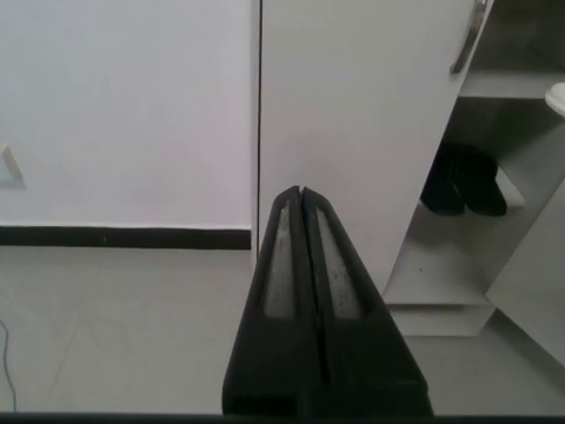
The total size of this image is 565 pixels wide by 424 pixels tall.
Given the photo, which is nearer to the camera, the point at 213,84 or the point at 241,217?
the point at 213,84

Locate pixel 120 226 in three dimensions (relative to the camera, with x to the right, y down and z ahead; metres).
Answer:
(-0.358, 0.032, 0.838)

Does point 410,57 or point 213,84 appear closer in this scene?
point 410,57

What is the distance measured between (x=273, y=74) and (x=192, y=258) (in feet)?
1.898

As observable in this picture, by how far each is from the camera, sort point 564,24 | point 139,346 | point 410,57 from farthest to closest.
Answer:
point 139,346
point 564,24
point 410,57

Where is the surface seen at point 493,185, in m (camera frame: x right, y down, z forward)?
(0.331, -0.042, 0.615)

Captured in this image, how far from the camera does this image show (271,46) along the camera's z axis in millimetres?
368

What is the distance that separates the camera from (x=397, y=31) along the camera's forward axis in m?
0.367

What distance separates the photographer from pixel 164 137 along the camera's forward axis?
0.699 metres

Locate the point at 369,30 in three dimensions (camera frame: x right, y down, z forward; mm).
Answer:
(80, -170, 364)

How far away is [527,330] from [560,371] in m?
0.205

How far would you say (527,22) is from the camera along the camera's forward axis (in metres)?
0.596

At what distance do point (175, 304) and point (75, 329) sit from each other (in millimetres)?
193

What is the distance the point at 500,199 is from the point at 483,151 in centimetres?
15.8

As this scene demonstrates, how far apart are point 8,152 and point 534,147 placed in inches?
35.33

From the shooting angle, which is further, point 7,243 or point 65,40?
point 7,243

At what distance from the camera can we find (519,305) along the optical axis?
631 mm

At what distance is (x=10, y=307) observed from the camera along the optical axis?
2.457 feet

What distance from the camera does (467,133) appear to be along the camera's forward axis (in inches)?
27.90

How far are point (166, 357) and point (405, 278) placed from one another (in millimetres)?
464

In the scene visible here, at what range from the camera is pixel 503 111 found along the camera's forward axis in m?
0.668

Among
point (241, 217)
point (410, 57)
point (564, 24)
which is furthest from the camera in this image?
point (241, 217)

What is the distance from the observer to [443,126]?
0.439 m
